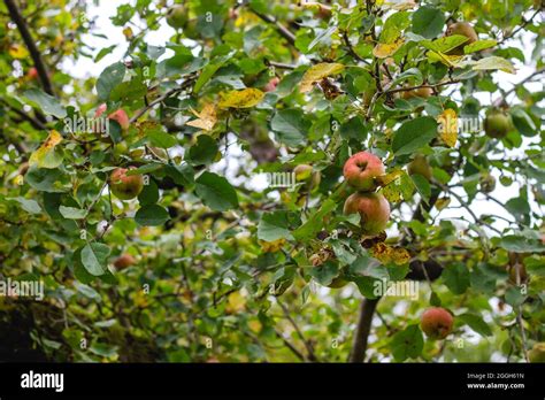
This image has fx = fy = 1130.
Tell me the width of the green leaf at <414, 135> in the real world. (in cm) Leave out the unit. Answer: 3.9
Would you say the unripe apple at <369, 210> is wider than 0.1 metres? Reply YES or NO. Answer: NO
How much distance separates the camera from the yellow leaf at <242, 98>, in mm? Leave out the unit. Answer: 1663
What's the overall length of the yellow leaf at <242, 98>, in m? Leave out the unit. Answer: 0.065
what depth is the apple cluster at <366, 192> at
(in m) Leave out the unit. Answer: 1.554
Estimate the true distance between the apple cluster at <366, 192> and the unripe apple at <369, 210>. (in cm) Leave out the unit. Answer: 3.0
